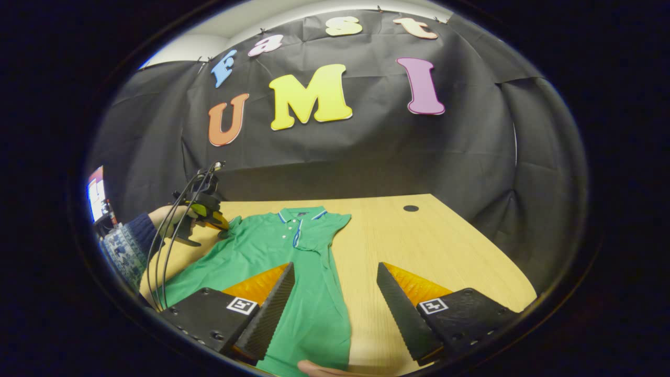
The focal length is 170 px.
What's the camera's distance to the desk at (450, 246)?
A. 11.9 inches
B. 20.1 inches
A.
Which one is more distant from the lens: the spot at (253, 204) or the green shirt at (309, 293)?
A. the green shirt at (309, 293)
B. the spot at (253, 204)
B.
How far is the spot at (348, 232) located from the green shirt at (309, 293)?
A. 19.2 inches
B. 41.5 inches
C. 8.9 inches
C.
